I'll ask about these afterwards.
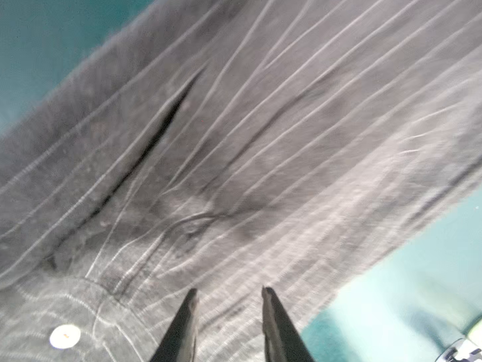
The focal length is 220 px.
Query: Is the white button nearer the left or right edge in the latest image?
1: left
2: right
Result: 1
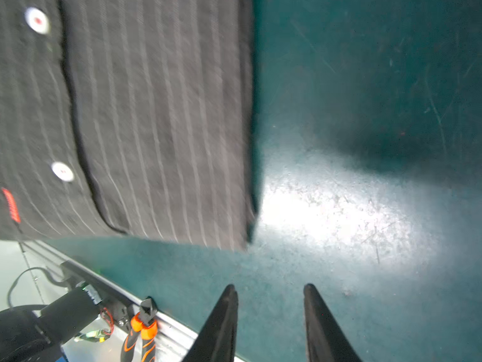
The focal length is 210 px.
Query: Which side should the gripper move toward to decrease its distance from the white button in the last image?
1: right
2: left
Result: 2
